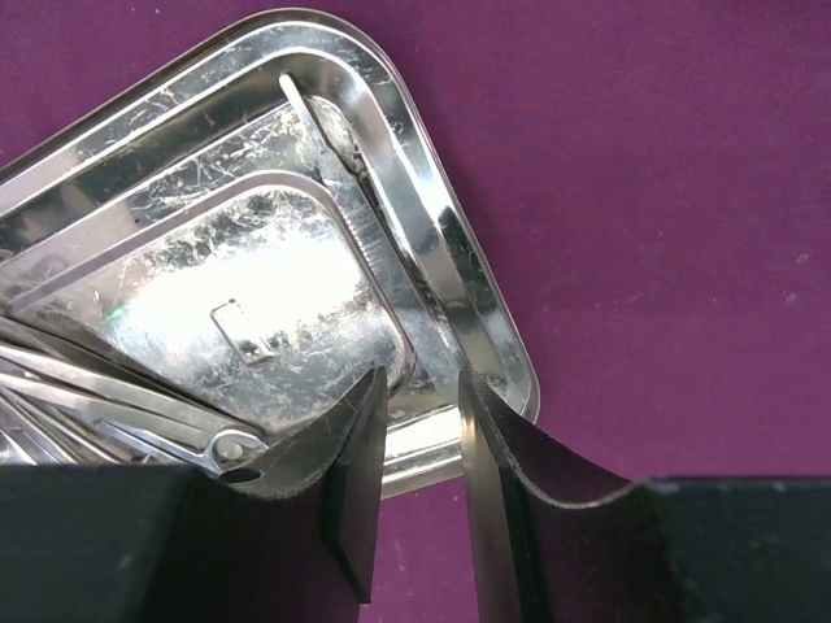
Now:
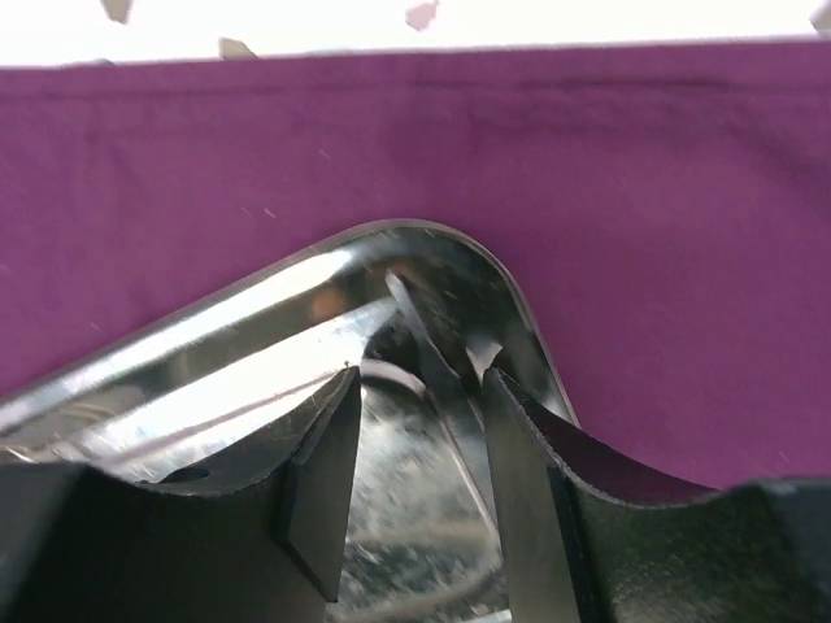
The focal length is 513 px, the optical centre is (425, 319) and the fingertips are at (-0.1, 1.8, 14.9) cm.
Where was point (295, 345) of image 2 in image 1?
[200, 159]
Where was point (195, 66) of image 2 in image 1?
out of view
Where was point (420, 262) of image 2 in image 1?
[311, 61]
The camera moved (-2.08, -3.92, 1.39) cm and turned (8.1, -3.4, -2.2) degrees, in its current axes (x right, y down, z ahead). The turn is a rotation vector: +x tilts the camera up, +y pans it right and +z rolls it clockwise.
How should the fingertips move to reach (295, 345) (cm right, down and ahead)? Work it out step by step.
In image 1: (200, 159)
Lens distortion: small
Corrected for the turn = (200, 159) rotated by (-8.1, 3.4, 2.2) degrees = (247, 231)
Parallax in y = 231 − 345 = -114 px
Pixels from centre = 231 − 319 = -88 px
Depth = (focal length × move down − pixels from centre × move ahead) / parallax = (513 × (-3.92) − (-88) × 1.39) / (-114) = (-2010.96 − (-122.32)) / (-114) = -1888.64 / (-114) = 16.6 cm
Right of the camera = (x − centre x) × depth / focal length = (295 − 425) × 16.6 / 513 = -4.2 cm
Down from the camera = (y − centre y) × depth / focal length = (345 − 319) × 16.6 / 513 = 0.8 cm
Offset = (right, down, depth) − fingertips = (-4.2, 0.8, 16.6) − (-0.1, 1.8, 14.9) = (-4.1, -1.0, 1.7) cm
Is that point where the fingertips would close? no
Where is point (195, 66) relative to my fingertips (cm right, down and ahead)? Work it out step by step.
In image 1: out of view, so can't triangulate
Estimated depth ≈ 14.0 cm
Right of the camera ≈ -6.4 cm
Down from the camera ≈ -7.0 cm
Offset = (right, down, depth) − fingertips = (-6.4, -7.0, 14.0) − (-0.1, 1.8, 14.9) = (-6.3, -8.8, -0.9) cm
Is that point where the fingertips would close? no
